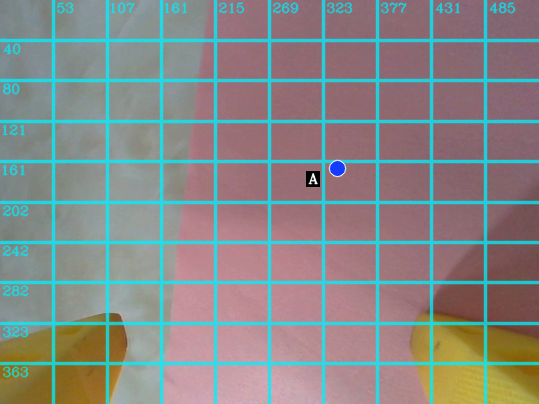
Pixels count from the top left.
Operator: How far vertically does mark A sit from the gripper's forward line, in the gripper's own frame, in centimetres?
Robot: up 4.0
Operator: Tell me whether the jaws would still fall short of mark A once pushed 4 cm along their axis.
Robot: No
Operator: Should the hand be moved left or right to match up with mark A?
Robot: right
